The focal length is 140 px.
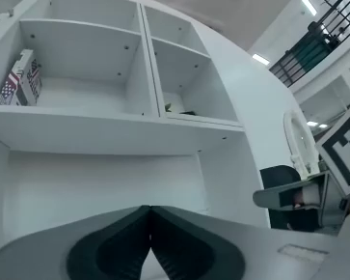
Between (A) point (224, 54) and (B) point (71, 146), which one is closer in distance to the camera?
(B) point (71, 146)

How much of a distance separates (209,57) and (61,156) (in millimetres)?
657

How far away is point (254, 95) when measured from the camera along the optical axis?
1.15 m

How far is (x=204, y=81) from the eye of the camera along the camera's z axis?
22.40 inches

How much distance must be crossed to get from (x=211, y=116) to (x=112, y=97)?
1.273ft

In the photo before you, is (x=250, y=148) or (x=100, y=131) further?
(x=250, y=148)

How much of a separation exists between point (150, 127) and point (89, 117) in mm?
126

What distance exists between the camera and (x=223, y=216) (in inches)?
19.21

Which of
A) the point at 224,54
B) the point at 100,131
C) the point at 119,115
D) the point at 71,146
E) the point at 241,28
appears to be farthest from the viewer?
the point at 241,28

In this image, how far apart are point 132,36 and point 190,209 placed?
0.64 meters

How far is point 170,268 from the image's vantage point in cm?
8.5

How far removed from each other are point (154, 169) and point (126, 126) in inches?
11.24

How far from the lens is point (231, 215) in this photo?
45.8 centimetres

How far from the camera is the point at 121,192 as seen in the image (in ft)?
1.46

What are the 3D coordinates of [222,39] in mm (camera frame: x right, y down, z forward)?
(543, -1051, 1385)

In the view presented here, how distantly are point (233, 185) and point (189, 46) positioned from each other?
25.12 inches

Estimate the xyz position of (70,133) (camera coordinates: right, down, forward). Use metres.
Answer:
(-0.220, -0.013, 0.260)

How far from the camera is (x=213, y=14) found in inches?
137.39

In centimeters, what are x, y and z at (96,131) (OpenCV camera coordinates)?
(-16.4, -1.7, 27.5)

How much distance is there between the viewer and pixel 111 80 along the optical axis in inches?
20.80

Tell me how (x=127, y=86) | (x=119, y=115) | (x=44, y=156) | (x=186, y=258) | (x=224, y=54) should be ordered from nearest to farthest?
(x=186, y=258)
(x=119, y=115)
(x=44, y=156)
(x=127, y=86)
(x=224, y=54)

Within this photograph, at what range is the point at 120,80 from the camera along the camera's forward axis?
0.54 metres

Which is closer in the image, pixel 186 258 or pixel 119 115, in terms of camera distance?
pixel 186 258
